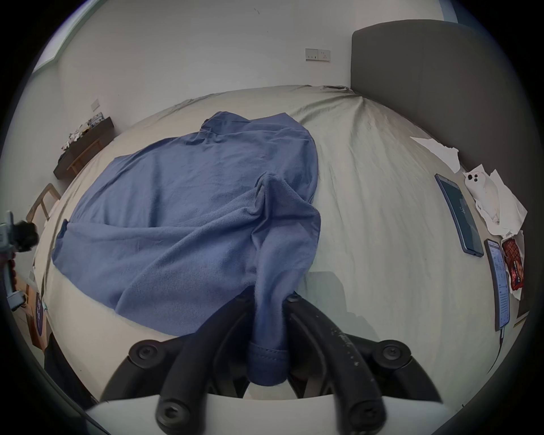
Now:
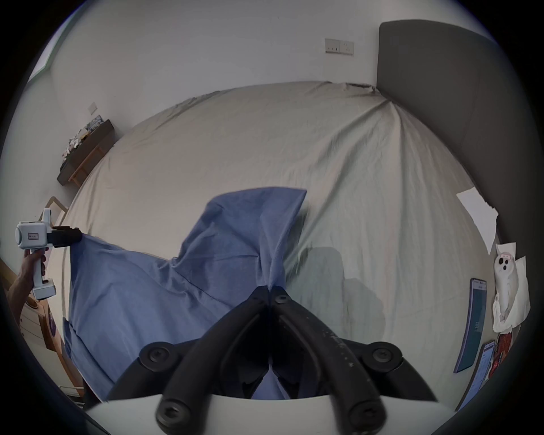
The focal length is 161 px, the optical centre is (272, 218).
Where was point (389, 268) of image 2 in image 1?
[344, 153]
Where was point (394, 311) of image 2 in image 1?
[357, 174]
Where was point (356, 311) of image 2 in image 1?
[320, 170]
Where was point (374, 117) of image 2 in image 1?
[341, 100]
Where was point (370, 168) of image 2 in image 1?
[328, 118]
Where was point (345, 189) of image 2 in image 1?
[307, 125]
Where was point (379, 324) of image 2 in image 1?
[344, 179]
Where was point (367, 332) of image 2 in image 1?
[334, 183]
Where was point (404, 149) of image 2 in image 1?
[361, 113]
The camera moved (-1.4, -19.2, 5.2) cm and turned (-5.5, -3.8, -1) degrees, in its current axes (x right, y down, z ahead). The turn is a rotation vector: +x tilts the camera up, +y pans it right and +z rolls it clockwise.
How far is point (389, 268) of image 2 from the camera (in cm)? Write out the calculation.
Same point in image 1: (344, 153)
Lens distortion: too large to triangulate
Depth ≈ 16.6 cm
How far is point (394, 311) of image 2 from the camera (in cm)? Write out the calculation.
Same point in image 1: (357, 174)
Lens distortion: too large to triangulate
Depth ≈ 13.6 cm
